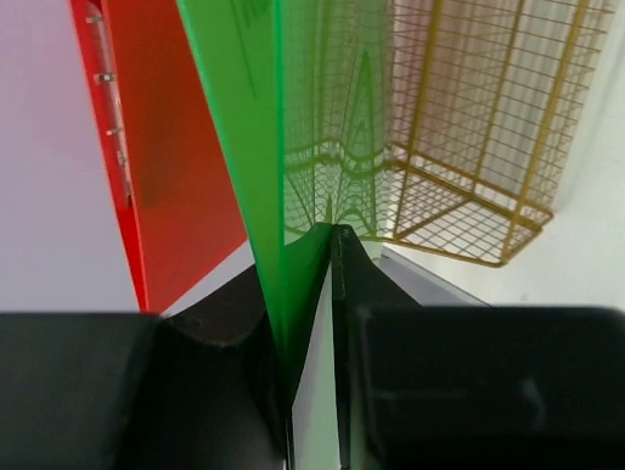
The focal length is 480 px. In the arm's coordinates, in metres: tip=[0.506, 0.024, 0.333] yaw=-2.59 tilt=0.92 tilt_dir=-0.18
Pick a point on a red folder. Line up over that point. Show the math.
Red folder: pixel (170, 185)
Spot straight below the gripper: (623, 108)
Offset right in the picture: about -0.127 m
Offset up in the picture: about -0.016 m
Picture right, in the arm's axes = (cos(yaw), sin(yaw)) = (cos(-2.59), sin(-2.59)) = (-0.852, -0.524)
Picture up, in the arm's axes = (-sin(yaw), cos(yaw)) = (0.524, -0.852)
Move = offset right * picture right + offset up * picture up = -0.127 * (-0.852, -0.524) + (-0.016) * (0.524, -0.852) = (0.100, 0.080) m
Goal = tip + move = (0.506, 0.024) + (0.100, 0.080) = (0.606, 0.104) m
Distance to move = sqrt(0.100^2 + 0.080^2) = 0.128 m
Lined up to begin with (within 0.02 m)? 0.128 >= 0.02, so no
